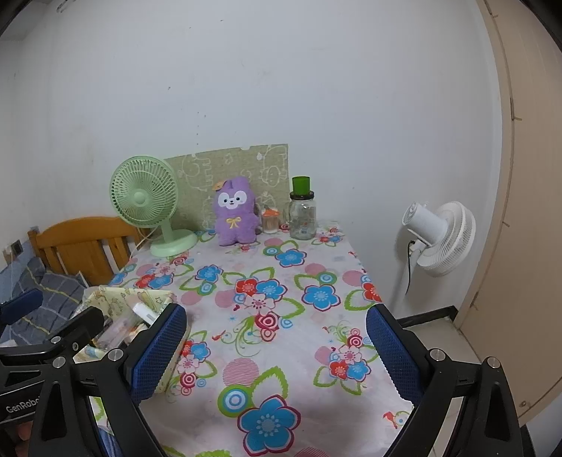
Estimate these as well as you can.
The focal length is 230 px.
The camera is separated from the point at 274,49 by 588mm.
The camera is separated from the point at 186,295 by 483mm.
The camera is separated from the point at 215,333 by 378mm.
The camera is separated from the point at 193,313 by 429mm.
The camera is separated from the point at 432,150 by 735mm.
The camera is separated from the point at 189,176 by 754mm.
